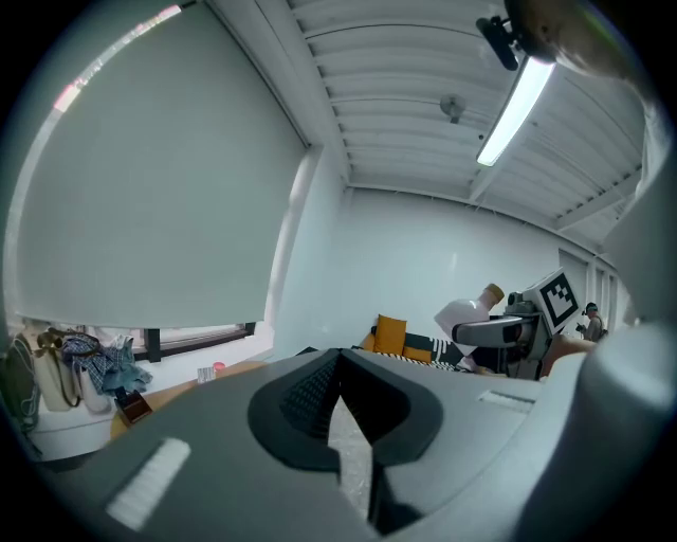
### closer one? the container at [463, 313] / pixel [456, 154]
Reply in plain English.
Out of the container at [463, 313] and pixel [456, 154], closest to the camera is the container at [463, 313].

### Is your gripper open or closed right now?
Slightly open.

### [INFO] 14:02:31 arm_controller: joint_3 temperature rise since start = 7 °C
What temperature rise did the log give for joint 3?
7 °C.

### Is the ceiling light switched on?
Yes, it's on.

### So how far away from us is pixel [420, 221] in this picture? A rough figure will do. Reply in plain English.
The distance from the camera to pixel [420, 221] is 7 ft.

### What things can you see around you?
I can see a large window blind, bags and cloth on a ledge, orange cushions, a robot arm with a black-and-white marker, a ceiling light and a person in the background.

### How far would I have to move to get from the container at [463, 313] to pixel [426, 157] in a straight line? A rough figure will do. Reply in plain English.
Going straight from the container at [463, 313] to pixel [426, 157] covers 8 ft.

